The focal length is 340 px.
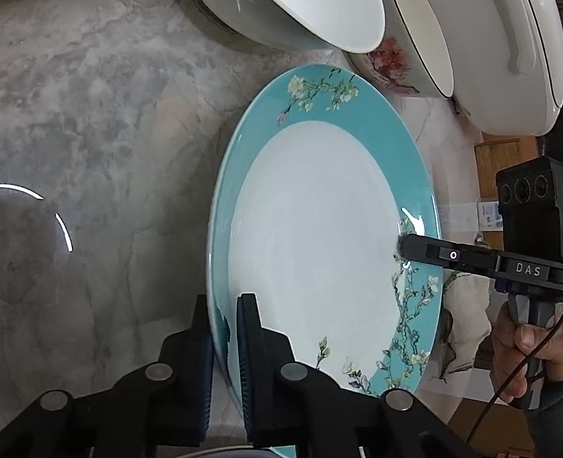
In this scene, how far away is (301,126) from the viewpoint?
0.170 meters

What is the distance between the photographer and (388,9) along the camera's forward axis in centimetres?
20.7

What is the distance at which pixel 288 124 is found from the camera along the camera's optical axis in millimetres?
162

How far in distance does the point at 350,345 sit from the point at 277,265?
76mm

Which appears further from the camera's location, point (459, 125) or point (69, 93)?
point (459, 125)

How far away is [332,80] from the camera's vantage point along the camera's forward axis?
16.5 cm

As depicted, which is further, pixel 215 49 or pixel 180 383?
pixel 215 49

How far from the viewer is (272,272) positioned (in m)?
0.153

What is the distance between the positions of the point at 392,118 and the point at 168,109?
5.67 inches

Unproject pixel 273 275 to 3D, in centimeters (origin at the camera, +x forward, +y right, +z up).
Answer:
(15.3, -0.3, -2.1)

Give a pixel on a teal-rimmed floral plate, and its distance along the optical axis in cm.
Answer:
(319, 224), 17.6 cm

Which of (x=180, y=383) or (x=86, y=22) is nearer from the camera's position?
(x=180, y=383)

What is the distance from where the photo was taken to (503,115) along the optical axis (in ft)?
1.313

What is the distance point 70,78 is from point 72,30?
2.4cm

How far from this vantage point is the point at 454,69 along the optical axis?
1.274ft

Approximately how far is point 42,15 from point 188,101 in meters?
0.079

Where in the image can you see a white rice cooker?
[495, 20]

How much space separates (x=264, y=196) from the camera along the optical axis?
0.151 metres

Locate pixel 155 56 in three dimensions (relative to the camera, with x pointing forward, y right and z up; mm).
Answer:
(131, -54, 78)
